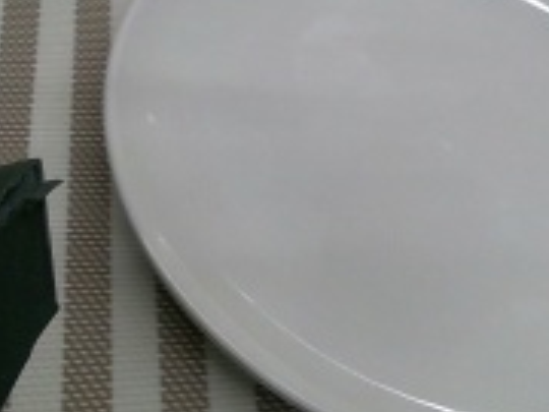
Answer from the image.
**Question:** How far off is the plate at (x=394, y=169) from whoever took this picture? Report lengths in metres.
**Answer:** 0.21 metres

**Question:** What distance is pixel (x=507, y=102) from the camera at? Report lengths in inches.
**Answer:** 9 inches

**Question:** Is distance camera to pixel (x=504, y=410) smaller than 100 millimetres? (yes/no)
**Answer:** no

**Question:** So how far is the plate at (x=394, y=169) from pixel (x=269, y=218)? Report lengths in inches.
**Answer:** 2 inches

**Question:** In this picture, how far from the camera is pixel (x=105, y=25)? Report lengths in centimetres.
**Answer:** 21 centimetres

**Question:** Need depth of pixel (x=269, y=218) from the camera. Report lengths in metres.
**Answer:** 0.19 metres

